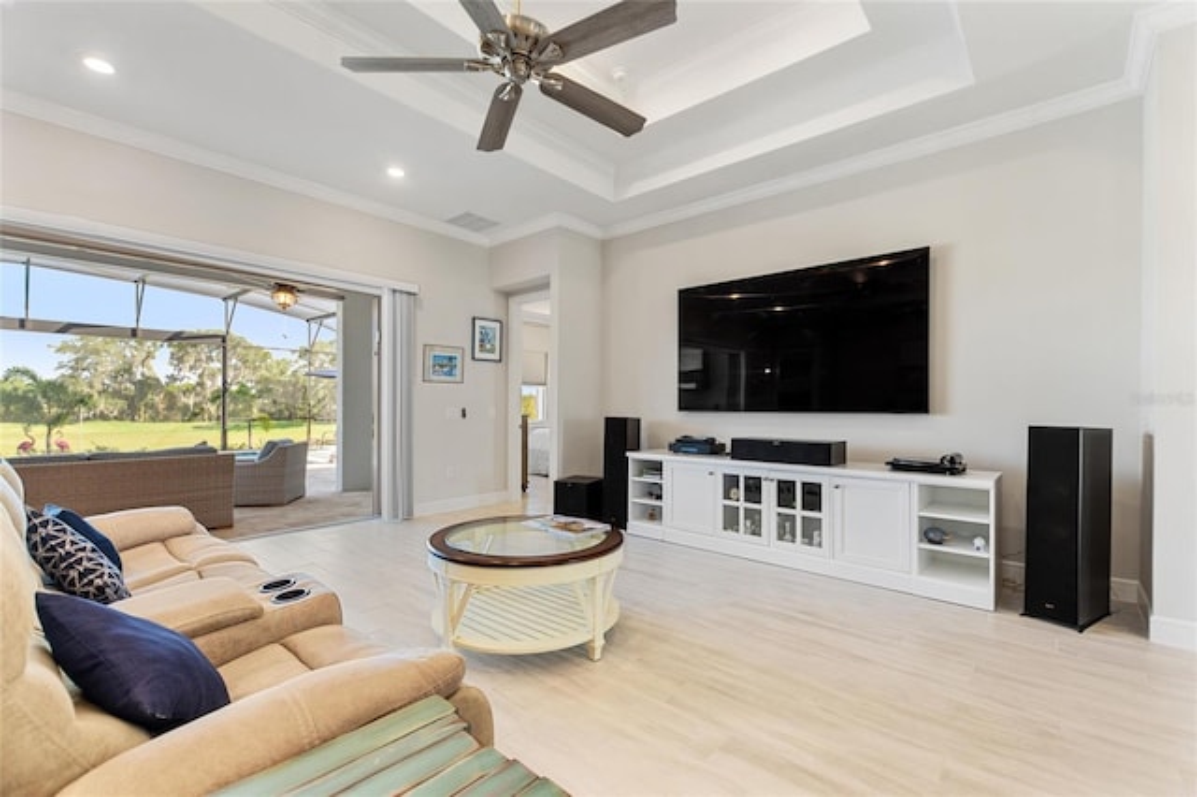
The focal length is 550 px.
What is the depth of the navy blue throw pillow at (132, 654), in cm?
102.0
